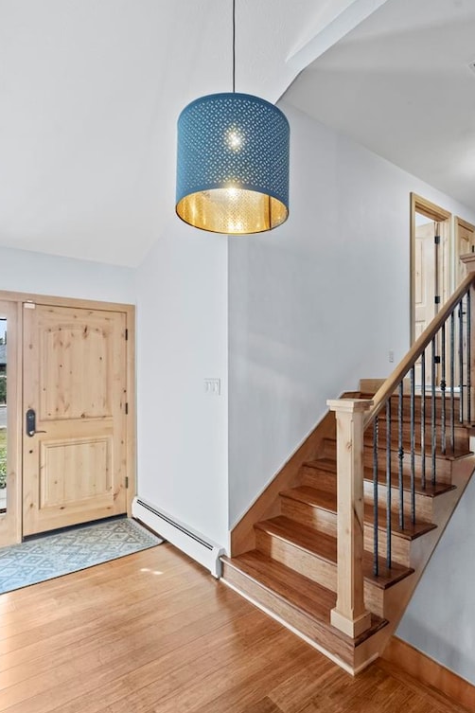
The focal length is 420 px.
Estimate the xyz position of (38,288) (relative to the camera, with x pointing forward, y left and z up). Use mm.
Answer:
(3568, 1678, 571)

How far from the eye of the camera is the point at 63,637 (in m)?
2.18

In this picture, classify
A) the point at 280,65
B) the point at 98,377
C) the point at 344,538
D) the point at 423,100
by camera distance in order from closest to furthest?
the point at 344,538 < the point at 280,65 < the point at 423,100 < the point at 98,377

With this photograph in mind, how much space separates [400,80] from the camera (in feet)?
9.64

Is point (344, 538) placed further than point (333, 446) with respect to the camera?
No

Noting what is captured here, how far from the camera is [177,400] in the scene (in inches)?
132

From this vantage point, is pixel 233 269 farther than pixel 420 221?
No

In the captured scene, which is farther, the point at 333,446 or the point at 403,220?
the point at 403,220

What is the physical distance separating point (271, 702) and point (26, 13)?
3.17 m

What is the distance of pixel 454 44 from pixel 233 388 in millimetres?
2550

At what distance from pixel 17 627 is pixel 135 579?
2.34ft

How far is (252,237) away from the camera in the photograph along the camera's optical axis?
280cm

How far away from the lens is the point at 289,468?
3023 mm

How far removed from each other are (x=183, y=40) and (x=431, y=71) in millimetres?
1758

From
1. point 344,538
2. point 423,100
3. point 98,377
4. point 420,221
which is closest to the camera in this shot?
point 344,538

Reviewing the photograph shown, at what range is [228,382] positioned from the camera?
273 centimetres

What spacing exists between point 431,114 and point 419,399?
232 cm

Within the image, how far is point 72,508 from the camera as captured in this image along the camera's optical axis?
369 centimetres

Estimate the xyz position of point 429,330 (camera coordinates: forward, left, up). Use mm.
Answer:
(2473, -1155, 151)

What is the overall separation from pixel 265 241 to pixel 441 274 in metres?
2.97

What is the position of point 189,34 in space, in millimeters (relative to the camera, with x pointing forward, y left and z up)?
(2171, 243, 1652)

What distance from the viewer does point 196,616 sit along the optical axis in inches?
91.7

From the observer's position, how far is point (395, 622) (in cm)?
211
